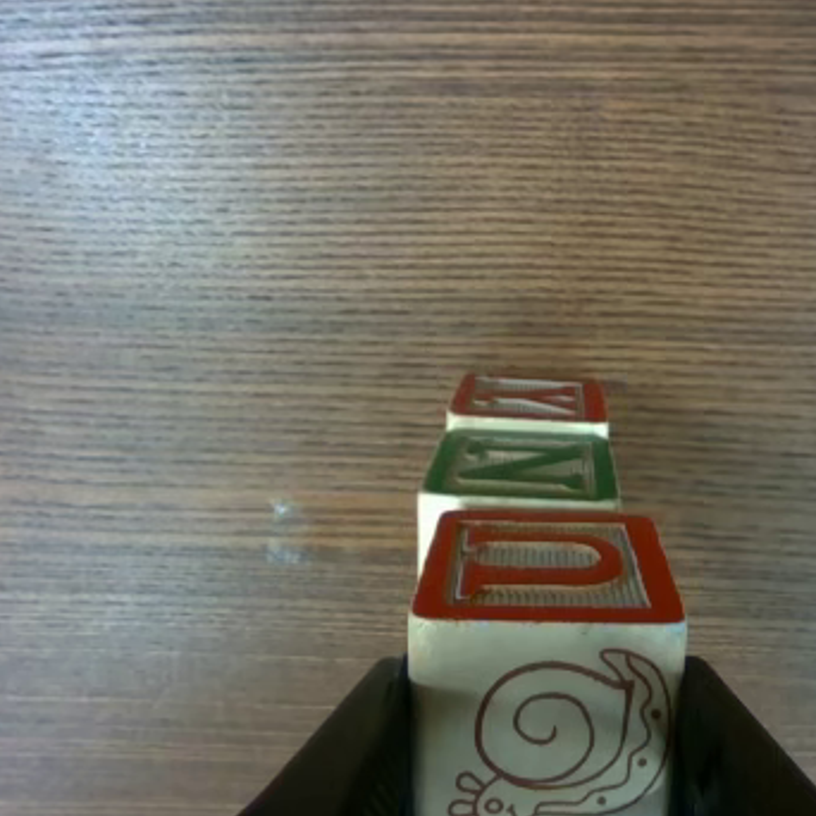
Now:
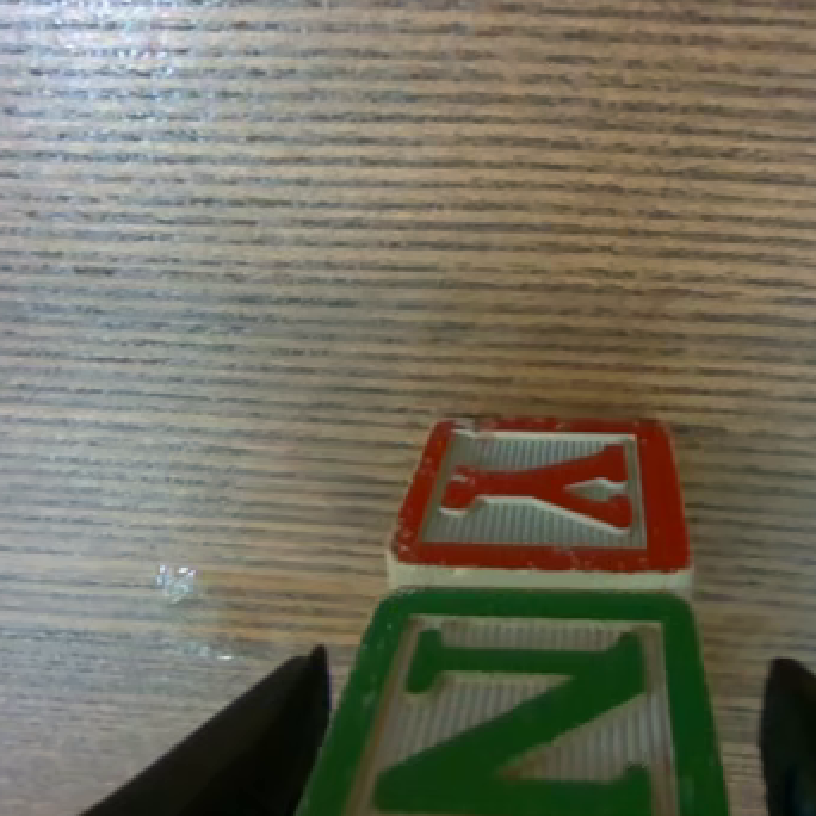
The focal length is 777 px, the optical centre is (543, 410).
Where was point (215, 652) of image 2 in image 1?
[303, 559]
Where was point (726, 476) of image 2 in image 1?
[628, 413]
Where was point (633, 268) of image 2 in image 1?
[564, 287]
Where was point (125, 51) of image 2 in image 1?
[293, 178]
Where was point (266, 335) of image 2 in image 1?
[356, 333]
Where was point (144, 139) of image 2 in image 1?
[298, 223]
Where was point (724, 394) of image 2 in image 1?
[621, 360]
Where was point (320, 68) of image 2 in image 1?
[396, 184]
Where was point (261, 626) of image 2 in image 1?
[336, 536]
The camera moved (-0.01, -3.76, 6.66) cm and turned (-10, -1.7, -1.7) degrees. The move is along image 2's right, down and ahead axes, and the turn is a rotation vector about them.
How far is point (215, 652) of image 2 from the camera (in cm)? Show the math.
Same point in image 1: (303, 559)
Lens distortion: small
Without the rotation = (303, 559) rotated by (10, 1.7, 1.7) degrees = (330, 414)
Shift in y = 414 - 652 = -238 px
Pixels from centre = 414 - 410 = 4 px
Depth = (focal length * move down - pixels from centre * move ahead) / shift = (777 * (-3.76) - 4 * 6.66) / (-238) = (-2921.52 - 26.64) / (-238) = -2948.16 / (-238) = 12.4 cm
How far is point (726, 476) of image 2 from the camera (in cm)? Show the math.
Same point in image 1: (628, 413)
Lens distortion: small
Without the rotation = (628, 413) rotated by (10, 1.7, 1.7) degrees = (655, 279)
Shift in y = 279 - 476 = -197 px
Pixels from centre = 279 - 410 = -131 px
Depth = (focal length * move down - pixels from centre * move ahead) / shift = (777 * (-3.76) - (-131) * 6.66) / (-197) = (-2921.52 - (-872.46)) / (-197) = -2049.06 / (-197) = 10.4 cm
